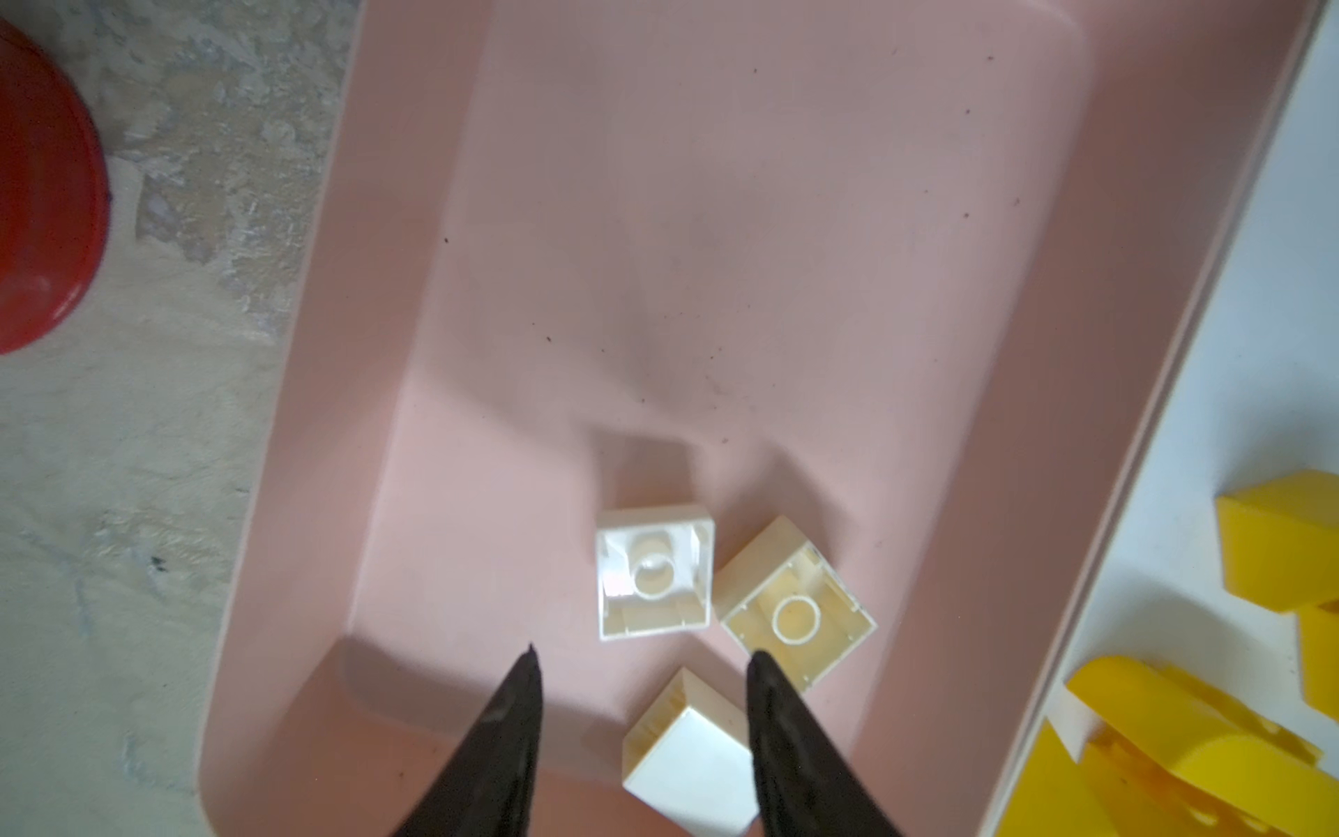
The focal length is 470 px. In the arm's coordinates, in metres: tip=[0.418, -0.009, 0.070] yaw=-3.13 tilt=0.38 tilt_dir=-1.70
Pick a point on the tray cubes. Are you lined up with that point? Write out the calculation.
Tray cubes: pixel (653, 579)
Where the gripper would land: (630, 578)
Offset right in the image ≈ 0.007 m
Offset up in the image ≈ -0.001 m
Image right, in the arm's axes = (cos(yaw), sin(yaw)) = (cos(-3.13), sin(-3.13)) = (-1.000, -0.012)
Image up, in the arm's axes = (-sin(yaw), cos(yaw)) = (0.012, -1.000)
Move = offset right × image right + offset up × image up = 0.007 × (-1.000, -0.012) + (-0.001) × (0.012, -1.000) = (-0.007, 0.001) m
Goal = tip + move = (0.418, -0.009) + (-0.007, 0.001) = (0.411, -0.008) m
Length of the move = √((-0.007)² + 0.001²) = 0.007 m
Lined up (within 0.02 m)? 0.007 < 0.02, so yes
